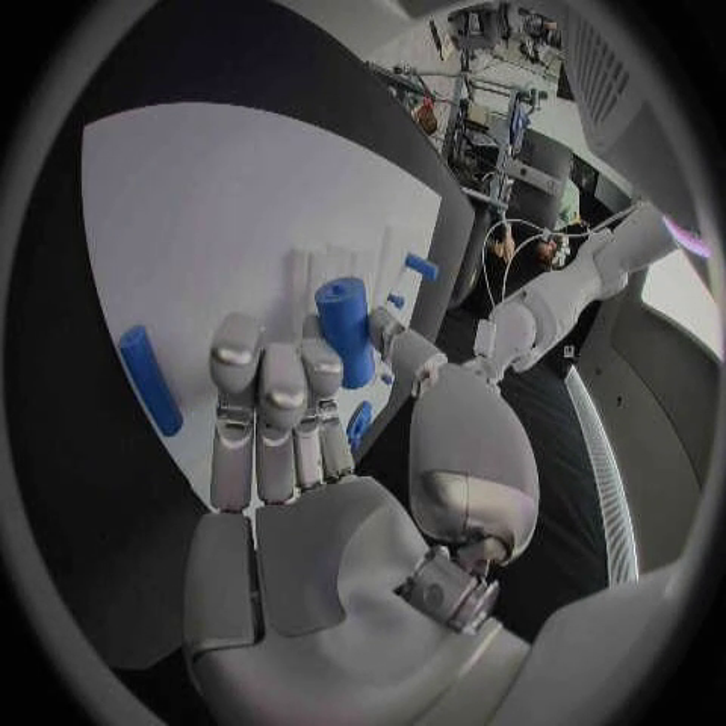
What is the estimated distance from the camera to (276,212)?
9.8 centimetres

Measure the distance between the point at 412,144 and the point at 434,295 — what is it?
0.303 m

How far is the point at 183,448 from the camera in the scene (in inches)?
4.04

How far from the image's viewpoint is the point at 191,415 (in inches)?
3.98

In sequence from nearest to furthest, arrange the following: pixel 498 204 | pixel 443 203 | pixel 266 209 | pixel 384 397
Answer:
pixel 266 209 < pixel 443 203 < pixel 384 397 < pixel 498 204

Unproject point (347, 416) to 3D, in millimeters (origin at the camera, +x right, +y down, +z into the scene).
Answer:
(-16, 66, 300)

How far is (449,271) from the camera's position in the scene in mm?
464

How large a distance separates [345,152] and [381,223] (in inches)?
2.82

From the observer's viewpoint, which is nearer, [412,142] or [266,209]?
[266,209]

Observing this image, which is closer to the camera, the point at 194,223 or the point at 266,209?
the point at 194,223

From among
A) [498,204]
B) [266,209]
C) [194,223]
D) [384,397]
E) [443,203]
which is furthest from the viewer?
[498,204]

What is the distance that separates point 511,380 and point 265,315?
222.1 cm

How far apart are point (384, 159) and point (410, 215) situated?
3.01 inches

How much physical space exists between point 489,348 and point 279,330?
33.6cm

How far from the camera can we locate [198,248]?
74mm

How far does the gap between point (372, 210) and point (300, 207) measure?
0.076m

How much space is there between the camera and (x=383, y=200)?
0.163 m

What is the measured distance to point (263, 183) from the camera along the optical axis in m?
0.085

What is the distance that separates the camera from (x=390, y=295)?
0.771 feet

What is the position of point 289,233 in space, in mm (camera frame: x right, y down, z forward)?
(-42, -64, 112)

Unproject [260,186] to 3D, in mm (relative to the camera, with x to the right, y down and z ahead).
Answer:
(-51, -74, 85)

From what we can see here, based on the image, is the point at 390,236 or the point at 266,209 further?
the point at 390,236

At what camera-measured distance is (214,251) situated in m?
0.081
